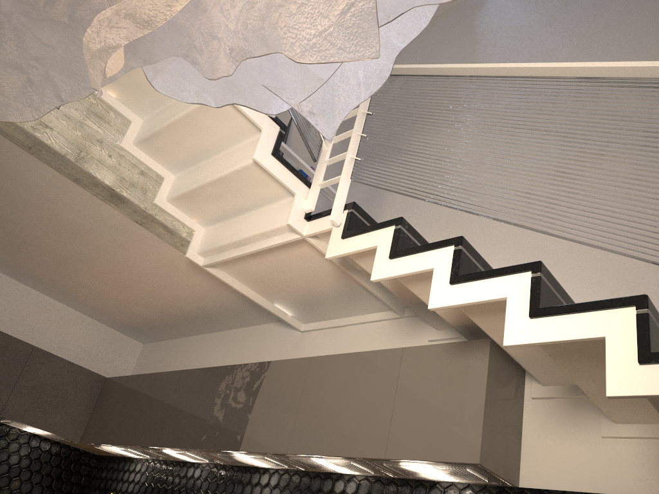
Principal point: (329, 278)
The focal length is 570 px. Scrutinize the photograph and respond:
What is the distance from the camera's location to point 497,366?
2.42 meters

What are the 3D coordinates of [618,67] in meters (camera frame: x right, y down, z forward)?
(0.96, -0.70, 1.90)

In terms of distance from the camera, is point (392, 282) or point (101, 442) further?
point (101, 442)

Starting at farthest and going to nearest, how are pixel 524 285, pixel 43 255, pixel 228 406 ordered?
pixel 43 255, pixel 228 406, pixel 524 285

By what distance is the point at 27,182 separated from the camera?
310 centimetres

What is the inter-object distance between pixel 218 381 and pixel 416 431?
60.3 inches

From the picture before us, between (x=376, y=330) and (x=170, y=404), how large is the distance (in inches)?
57.8

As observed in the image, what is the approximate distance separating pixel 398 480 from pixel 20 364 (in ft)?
9.46

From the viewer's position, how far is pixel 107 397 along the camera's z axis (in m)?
4.37

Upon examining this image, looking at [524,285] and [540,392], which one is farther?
[540,392]

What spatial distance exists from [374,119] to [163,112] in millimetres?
1112

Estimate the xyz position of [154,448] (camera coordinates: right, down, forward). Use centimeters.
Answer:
(-113, 109, 367)

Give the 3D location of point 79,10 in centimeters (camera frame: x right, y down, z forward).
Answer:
(-30, -32, 69)

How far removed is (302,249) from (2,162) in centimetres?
163

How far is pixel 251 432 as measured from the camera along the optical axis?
3095 mm

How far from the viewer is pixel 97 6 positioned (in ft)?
2.27

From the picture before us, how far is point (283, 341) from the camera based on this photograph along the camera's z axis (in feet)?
12.8

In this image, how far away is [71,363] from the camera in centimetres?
434

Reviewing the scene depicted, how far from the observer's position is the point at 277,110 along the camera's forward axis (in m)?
0.82

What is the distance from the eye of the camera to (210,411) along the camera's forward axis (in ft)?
11.2

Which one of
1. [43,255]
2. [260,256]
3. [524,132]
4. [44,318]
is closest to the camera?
[524,132]

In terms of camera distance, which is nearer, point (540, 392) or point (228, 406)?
point (540, 392)

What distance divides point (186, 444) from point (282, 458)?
777mm
